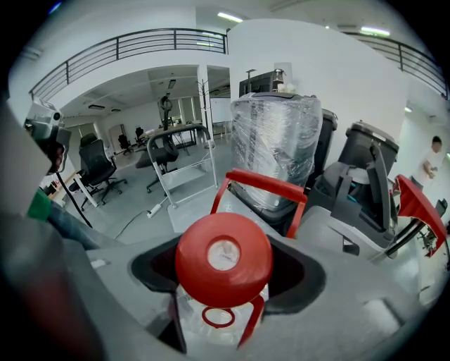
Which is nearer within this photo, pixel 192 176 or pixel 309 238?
pixel 309 238

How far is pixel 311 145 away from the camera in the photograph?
1.870 feet

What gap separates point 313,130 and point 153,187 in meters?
2.05

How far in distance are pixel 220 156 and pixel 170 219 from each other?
180.3 cm

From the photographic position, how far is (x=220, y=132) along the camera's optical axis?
12.767ft

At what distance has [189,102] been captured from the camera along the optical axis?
6.46m

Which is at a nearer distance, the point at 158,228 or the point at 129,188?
the point at 158,228

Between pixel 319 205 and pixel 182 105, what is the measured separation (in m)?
9.00

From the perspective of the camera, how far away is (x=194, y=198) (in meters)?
1.03

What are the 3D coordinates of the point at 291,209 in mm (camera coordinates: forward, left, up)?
(865, -601, -237)

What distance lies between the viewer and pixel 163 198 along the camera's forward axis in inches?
52.99

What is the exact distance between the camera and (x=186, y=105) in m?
6.52

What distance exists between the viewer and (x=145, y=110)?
472.0 centimetres

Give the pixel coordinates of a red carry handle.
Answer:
[265, 185]

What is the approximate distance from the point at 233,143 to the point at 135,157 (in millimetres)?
3782

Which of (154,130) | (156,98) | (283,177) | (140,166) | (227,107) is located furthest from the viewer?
(156,98)

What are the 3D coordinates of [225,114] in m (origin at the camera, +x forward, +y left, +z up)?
(3.542, -0.015, 2.574)

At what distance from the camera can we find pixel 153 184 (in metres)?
1.44

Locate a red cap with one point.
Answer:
[225,260]
